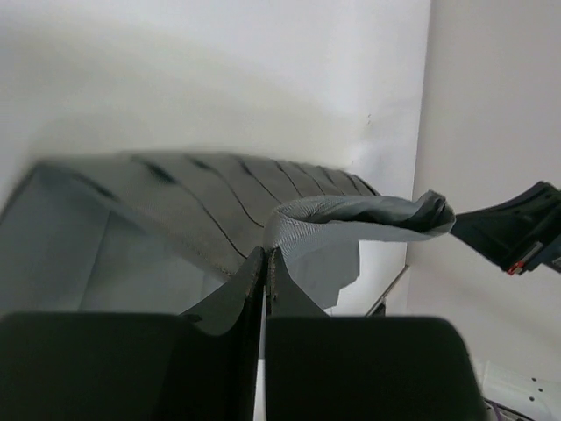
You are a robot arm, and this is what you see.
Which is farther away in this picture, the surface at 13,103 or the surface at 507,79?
The surface at 507,79 is more distant.

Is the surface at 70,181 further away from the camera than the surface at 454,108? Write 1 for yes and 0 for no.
0

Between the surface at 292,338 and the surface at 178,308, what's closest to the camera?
The surface at 292,338 is closest.

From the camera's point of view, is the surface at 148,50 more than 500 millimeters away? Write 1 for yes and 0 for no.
0

